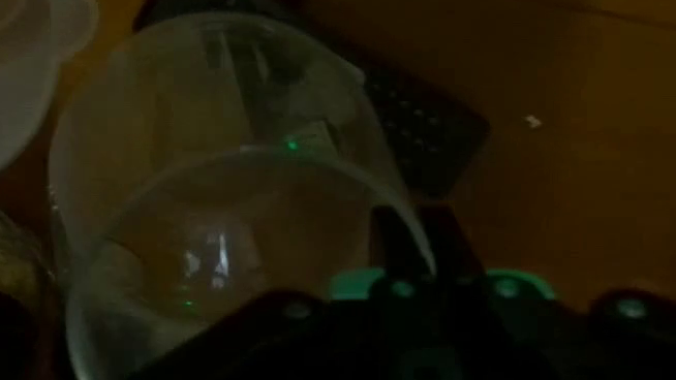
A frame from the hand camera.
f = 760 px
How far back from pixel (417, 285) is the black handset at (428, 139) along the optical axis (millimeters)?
roughly 268 millimeters
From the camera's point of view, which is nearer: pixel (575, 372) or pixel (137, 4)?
pixel (575, 372)
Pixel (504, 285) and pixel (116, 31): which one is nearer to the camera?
pixel (504, 285)
